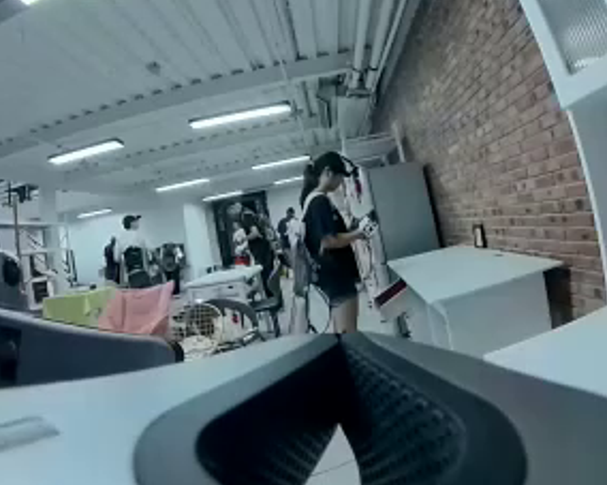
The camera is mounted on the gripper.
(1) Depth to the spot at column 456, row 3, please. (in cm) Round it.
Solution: 133cm
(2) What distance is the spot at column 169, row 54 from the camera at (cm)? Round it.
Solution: 258cm
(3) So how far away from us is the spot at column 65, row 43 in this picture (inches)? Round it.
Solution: 81in
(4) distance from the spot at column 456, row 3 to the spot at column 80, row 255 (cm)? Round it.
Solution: 507cm
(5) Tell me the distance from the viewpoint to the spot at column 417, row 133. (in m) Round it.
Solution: 2.66m
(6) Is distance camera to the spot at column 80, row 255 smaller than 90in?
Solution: no
